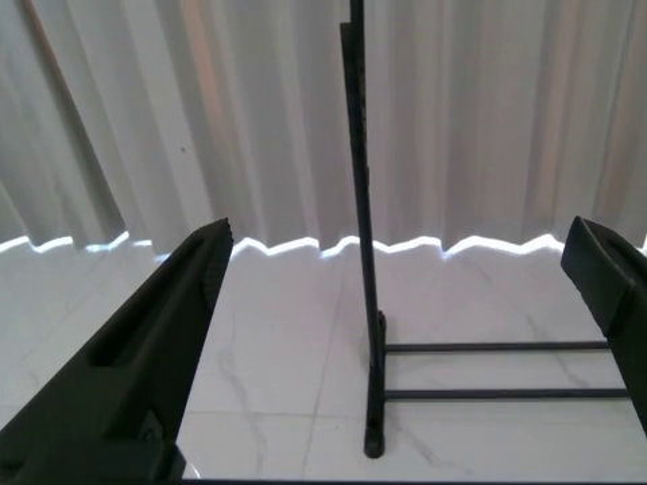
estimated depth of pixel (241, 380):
1.04 meters.
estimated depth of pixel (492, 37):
1.11 meters.
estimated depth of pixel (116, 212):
1.68 meters.
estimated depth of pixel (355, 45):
0.62 meters.
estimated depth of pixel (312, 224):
1.47 meters.
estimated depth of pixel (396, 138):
1.30 meters.
